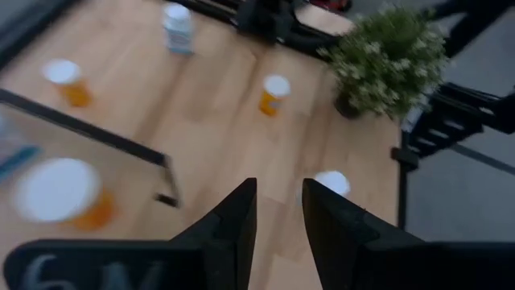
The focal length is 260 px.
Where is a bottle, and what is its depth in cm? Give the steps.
Location: (178, 24)
Opposite edges: (164, 28), (191, 28)
Size in the image = 191 - 164 = 27 px
Physical size ≈ 4.9 cm
Depth = focal length × physical size / size in the image = 260 × 4.9 / 27 = 47.2 cm
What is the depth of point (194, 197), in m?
0.41
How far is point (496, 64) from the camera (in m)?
2.14
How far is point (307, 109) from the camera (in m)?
0.53
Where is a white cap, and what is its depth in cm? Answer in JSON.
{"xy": [58, 188], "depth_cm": 17.9}
